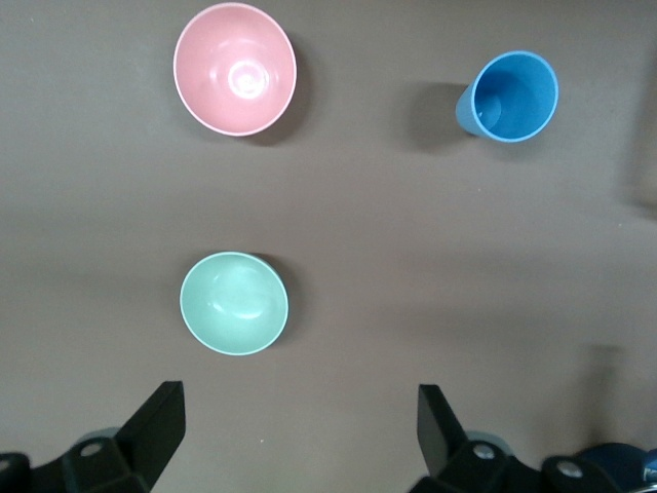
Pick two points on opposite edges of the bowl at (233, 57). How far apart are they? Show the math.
Real size ~ 13.5 cm
Opposite edges: (174, 69), (296, 69)
Apparent size = 296 - 174 = 122 px
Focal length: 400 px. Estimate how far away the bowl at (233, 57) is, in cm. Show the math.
Distance = focal length * real size / apparent size = 400 * 13.5 / 122 = 44.3 cm
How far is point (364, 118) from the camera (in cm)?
49.2
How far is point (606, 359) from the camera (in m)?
0.546
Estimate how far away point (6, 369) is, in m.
0.582
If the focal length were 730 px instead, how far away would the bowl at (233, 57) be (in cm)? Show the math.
Distance = focal length * real size / apparent size = 730 * 13.5 / 122 = 80.8 cm
